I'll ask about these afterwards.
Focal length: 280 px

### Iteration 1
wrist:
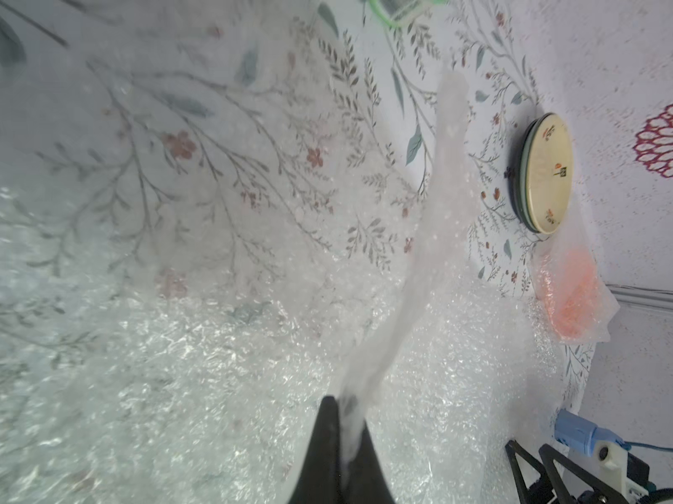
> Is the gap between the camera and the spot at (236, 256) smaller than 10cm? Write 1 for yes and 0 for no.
0

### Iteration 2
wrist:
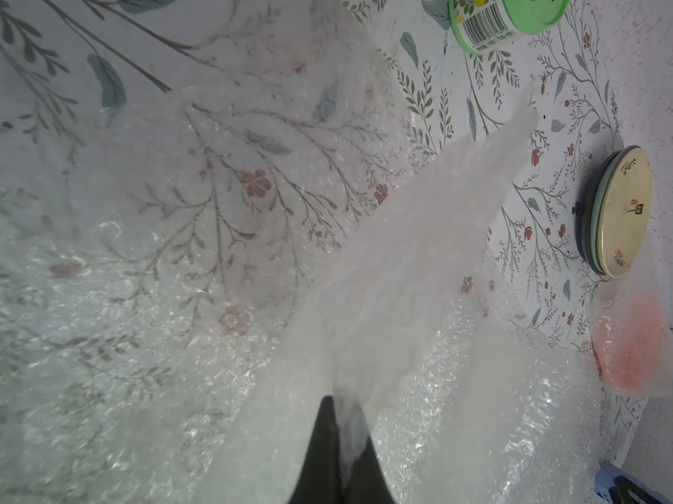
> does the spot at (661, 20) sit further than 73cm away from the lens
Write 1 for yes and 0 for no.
0

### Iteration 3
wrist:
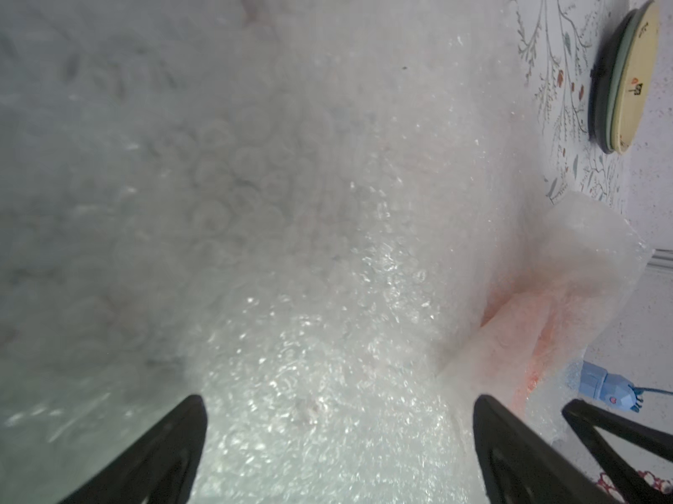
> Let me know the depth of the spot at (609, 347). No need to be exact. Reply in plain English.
The picture puts the spot at (609, 347) at a depth of 68cm.
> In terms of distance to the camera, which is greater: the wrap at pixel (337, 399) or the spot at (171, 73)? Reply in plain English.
Between the wrap at pixel (337, 399) and the spot at (171, 73), the more distant from the lens is the wrap at pixel (337, 399).
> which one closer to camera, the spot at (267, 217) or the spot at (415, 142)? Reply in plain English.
Of the spot at (267, 217) and the spot at (415, 142), the lower depth value goes to the spot at (267, 217).
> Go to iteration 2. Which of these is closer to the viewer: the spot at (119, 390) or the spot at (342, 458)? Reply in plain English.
Of the spot at (342, 458) and the spot at (119, 390), the one nearer the lens is the spot at (342, 458).
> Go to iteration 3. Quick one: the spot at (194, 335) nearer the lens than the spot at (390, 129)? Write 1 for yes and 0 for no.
1
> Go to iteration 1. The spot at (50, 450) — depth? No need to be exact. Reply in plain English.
The camera sees the spot at (50, 450) at a depth of 15cm.
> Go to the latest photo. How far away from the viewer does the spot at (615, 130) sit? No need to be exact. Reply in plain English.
Along the camera's viewing axis, the spot at (615, 130) is 31cm out.
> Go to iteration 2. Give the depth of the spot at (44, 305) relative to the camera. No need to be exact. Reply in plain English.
Measured from the camera, the spot at (44, 305) is 13cm away.
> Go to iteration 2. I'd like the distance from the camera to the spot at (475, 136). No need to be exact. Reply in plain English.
The camera sees the spot at (475, 136) at a depth of 23cm.
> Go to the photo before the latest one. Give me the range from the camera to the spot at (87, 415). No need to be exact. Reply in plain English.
The distance between the lens and the spot at (87, 415) is 14cm.
